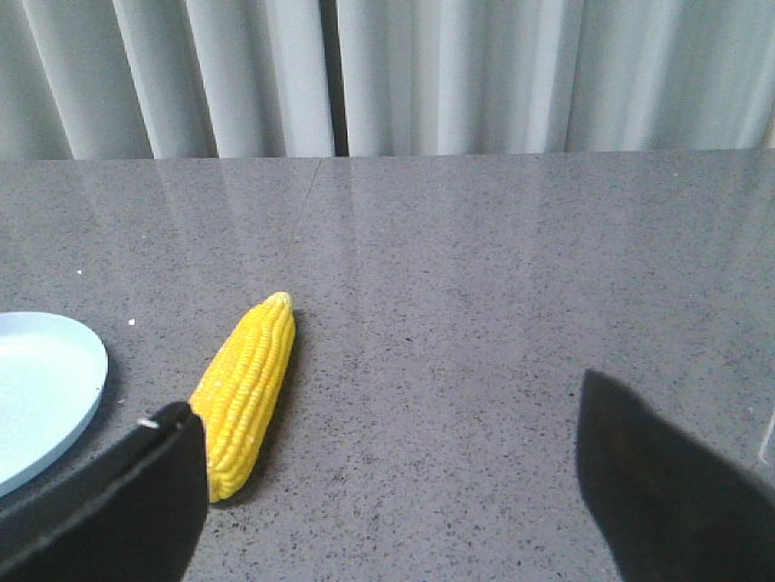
### to avoid bumping into the plate seen at (52,357), should the gripper go left or right?
(a) left
(b) right
(b)

### Which way in the frame, right or left, does the corn need to be nudged to align with the gripper?
(a) left
(b) right
(b)

### If the gripper moves 40cm forward, will its fingertips overshoot the corn?
(a) No
(b) Yes
(b)

